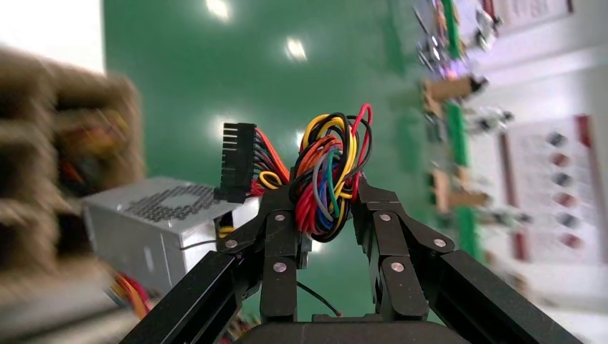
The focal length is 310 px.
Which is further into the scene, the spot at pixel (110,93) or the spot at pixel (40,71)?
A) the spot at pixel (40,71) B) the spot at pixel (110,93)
B) the spot at pixel (110,93)

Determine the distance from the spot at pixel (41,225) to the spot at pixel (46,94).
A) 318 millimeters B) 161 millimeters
B) 161 millimeters

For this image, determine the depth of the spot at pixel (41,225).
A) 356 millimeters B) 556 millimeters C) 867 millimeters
A) 356 millimeters

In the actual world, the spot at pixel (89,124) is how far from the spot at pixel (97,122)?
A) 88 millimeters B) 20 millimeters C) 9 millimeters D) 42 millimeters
C) 9 millimeters

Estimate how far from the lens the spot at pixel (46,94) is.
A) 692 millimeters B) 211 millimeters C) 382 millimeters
C) 382 millimeters

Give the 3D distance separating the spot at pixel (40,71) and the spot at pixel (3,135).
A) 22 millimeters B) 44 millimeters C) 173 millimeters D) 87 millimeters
D) 87 millimeters

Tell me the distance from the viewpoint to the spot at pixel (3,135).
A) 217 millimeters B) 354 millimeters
B) 354 millimeters

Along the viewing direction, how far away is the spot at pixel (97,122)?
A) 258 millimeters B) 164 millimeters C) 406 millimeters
C) 406 millimeters

